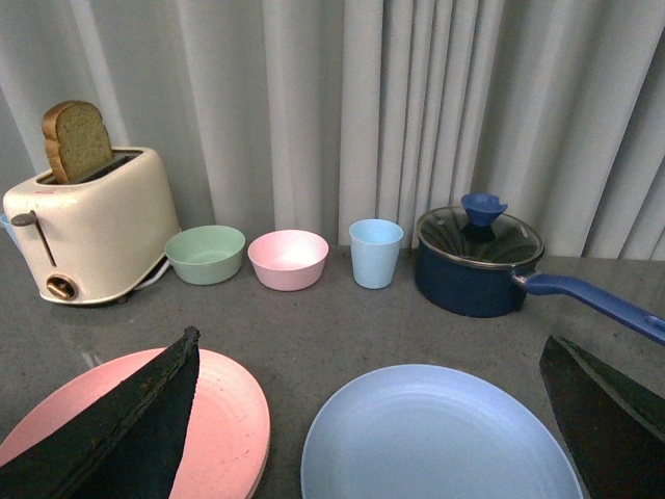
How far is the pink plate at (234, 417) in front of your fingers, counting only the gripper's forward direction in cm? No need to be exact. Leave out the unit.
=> 18
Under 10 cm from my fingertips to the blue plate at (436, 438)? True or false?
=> False.
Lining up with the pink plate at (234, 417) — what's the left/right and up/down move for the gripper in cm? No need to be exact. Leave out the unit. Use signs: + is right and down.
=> [-10, +26]
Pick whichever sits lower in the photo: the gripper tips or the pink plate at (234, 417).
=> The pink plate at (234, 417).
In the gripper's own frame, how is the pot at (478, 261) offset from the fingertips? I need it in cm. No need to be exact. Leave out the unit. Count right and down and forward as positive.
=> [+17, +19, +36]
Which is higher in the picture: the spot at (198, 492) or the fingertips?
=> The fingertips.
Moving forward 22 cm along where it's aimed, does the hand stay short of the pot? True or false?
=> True.
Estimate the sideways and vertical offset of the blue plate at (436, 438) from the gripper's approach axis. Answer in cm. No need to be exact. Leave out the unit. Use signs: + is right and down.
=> [+9, +27]
